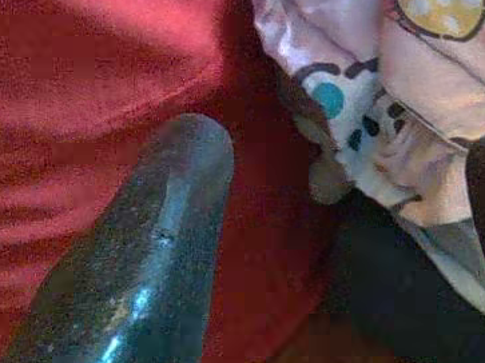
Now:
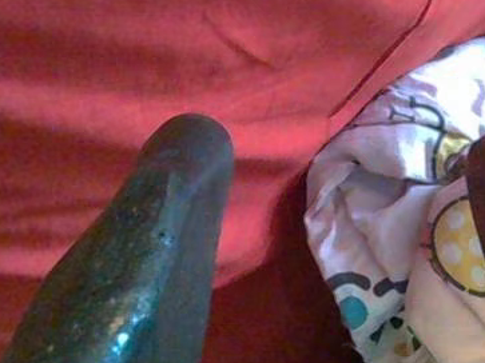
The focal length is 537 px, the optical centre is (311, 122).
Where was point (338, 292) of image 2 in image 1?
[308, 82]
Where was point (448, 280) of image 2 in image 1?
[421, 34]
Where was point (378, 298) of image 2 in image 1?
[351, 80]
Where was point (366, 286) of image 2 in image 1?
[336, 72]
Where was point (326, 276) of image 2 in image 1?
[291, 72]
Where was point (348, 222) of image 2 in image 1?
[301, 19]
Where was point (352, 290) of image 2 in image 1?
[322, 77]
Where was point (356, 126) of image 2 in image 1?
out of view
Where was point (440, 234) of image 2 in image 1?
out of view
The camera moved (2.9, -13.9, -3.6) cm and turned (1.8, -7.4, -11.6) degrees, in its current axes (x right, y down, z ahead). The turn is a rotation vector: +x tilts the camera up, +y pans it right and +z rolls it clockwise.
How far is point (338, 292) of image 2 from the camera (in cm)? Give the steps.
Same point in image 1: (308, 82)
Lens distortion: small
With the camera's turn undone = (308, 82) rotated by (-1.8, 7.4, 11.6) degrees = (384, 106)
Parallax in y = 106 - 292 = -186 px
Pixels from centre = 106 - 122 = -16 px
Depth = (focal length · move down - pixels from centre · move ahead) / parallax = (537 · (-13.9) - (-16) · (-3.6)) / (-186) = (-7464.3 - 57.6) / (-186) = -7521.9 / (-186) = 40.4 cm
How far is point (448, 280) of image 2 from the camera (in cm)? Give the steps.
Same point in image 1: (421, 34)
Lens distortion: small
With the camera's turn undone = (421, 34) rotated by (-1.8, 7.4, 11.6) degrees = (509, 80)
Parallax in y = 80 - 280 = -200 px
Pixels from centre = 80 - 122 = -42 px
Depth = (focal length · move down - pixels from centre · move ahead) / parallax = (537 · (-13.9) - (-42) · (-3.6)) / (-200) = (-7464.3 - 151.2) / (-200) = -7615.5 / (-200) = 38.1 cm
